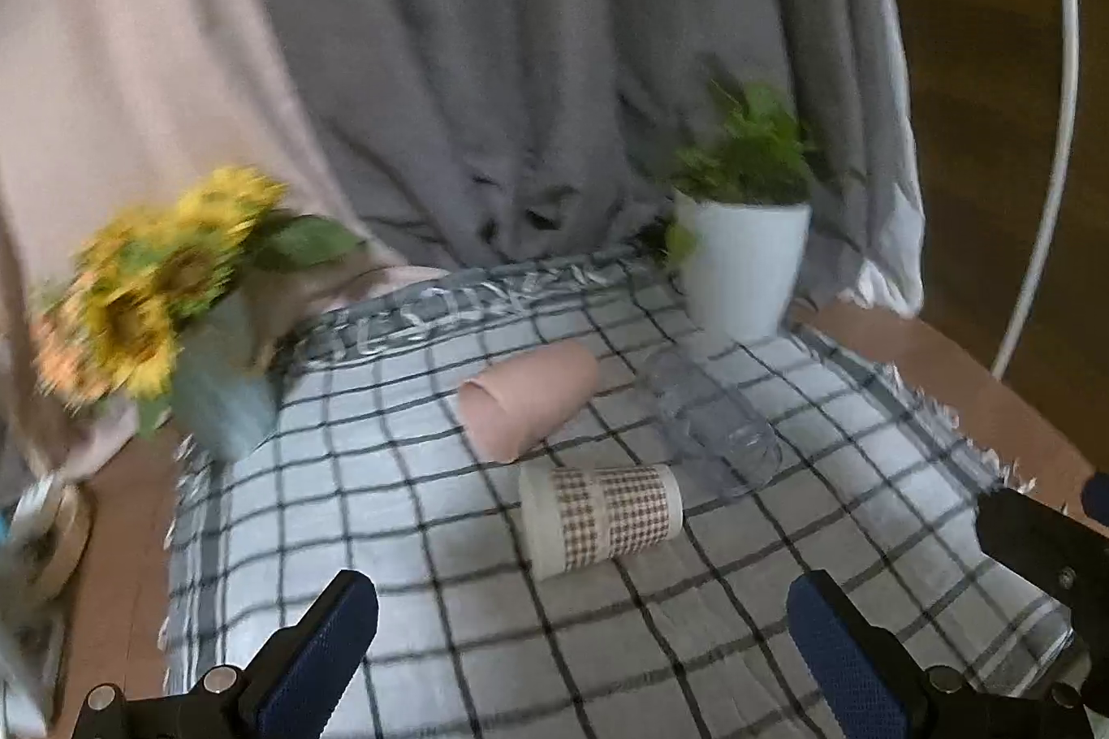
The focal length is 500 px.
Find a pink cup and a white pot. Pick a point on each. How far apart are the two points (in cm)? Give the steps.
Pink cup: at (528, 403), depth ≈ 36.9 cm
White pot: at (743, 265), depth ≈ 44.5 cm
Offset across the image ≈ 24.1 cm
Depth offset = 44.5 − 36.9 = 7.6 cm
Straight-line distance = √(offset across the image² + depth offset²) = √(24.1² + 7.6²) = 25.3 cm
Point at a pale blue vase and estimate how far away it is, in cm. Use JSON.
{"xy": [223, 386], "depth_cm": 37.2}
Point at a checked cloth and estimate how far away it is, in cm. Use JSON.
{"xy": [556, 736], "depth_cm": 23.8}
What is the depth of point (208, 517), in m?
0.365
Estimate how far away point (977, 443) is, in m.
0.374
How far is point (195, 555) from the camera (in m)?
0.331
